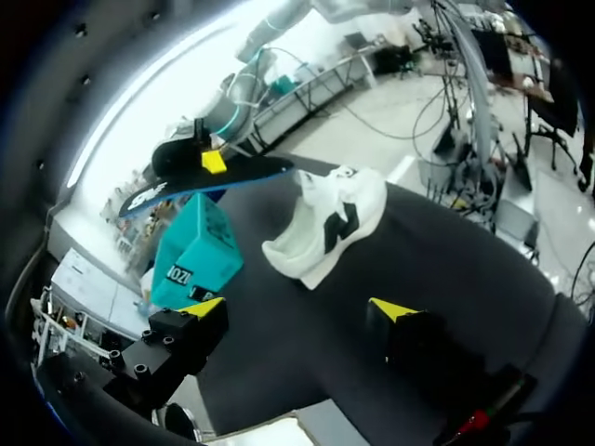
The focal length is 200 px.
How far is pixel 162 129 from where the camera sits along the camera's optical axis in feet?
7.169

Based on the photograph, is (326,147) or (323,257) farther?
(326,147)

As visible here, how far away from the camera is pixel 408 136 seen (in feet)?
5.301

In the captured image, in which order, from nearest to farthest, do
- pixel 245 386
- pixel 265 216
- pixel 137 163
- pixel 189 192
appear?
pixel 189 192, pixel 245 386, pixel 265 216, pixel 137 163

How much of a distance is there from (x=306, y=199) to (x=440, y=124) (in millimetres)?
2107

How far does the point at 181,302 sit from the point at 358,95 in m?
3.914

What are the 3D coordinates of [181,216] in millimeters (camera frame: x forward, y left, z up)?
(732, 496, 47)

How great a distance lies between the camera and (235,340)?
0.384 metres

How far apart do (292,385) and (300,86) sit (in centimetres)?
327.5

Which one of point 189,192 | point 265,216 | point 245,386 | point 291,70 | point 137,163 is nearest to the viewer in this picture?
point 189,192

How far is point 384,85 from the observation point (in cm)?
267.8

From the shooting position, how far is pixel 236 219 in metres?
0.721

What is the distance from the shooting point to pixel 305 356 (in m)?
0.286

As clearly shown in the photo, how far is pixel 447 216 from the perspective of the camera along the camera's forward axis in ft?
0.933

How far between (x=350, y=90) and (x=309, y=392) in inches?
177.12

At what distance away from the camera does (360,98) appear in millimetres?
2802

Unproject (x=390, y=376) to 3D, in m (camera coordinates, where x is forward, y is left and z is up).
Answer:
(0.196, -0.132, -0.211)

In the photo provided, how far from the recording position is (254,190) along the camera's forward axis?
79.0cm

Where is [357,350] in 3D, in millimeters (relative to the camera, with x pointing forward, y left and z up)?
(250, -91, -189)

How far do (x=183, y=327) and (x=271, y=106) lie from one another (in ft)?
9.914

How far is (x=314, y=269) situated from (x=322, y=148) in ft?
7.564

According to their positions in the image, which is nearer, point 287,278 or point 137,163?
point 287,278

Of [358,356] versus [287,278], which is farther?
[287,278]
